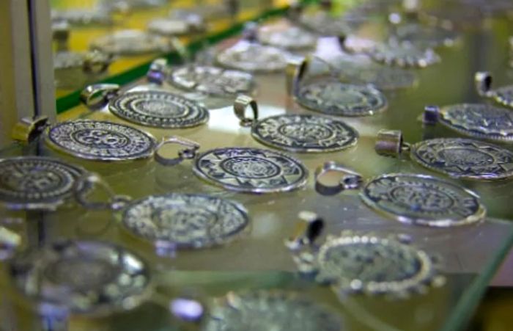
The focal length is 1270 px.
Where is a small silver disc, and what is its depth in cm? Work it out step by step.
Position in the image: (185, 219)
Opposite edges: (123, 218), (248, 222)
Apparent size = sqrt((248 - 123)^2 + (222 - 218)^2) = 125 px
Actual size ≈ 2.7 cm
Depth = focal length * actual size / apparent size = 1270 * 2.7 / 125 = 27.4 cm
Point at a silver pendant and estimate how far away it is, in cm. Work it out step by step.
Position in the image: (368, 266)
Opposite edges: (294, 255), (443, 277)
Apparent size = sqrt((443 - 294)^2 + (277 - 255)^2) = 151 px
Actual size ≈ 3.1 cm
Depth = focal length * actual size / apparent size = 1270 * 3.1 / 151 = 26.1 cm
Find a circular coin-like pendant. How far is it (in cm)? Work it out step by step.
Position in the image: (83, 277)
Opposite edges: (11, 271), (149, 282)
Apparent size = sqrt((149 - 11)^2 + (282 - 271)^2) = 138 px
Actual size ≈ 2.7 cm
Depth = focal length * actual size / apparent size = 1270 * 2.7 / 138 = 24.8 cm
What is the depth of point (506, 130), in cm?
35.1
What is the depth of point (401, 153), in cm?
32.9
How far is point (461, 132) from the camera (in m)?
0.350
